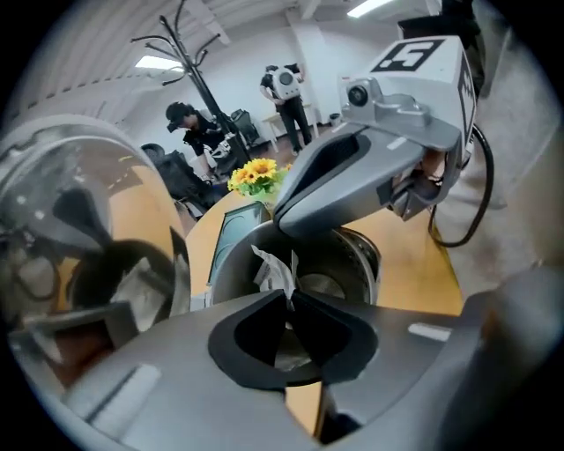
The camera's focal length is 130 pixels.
Is the camera closer to the point at (292, 107) than to the point at (258, 136)?
=> yes
What's the camera depth reading for the point at (230, 212) (m)? Digits only.
=> 0.42
depth of the point at (217, 300)
In m, please. Digits only.
=> 0.10
How far into the scene is the point at (279, 107), counting from the camera (m)? Digits only.
=> 1.58
